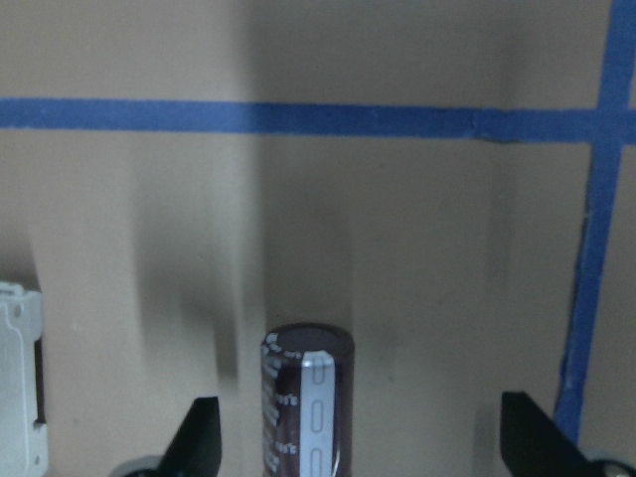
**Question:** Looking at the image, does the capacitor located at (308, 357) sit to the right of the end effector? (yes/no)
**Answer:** no

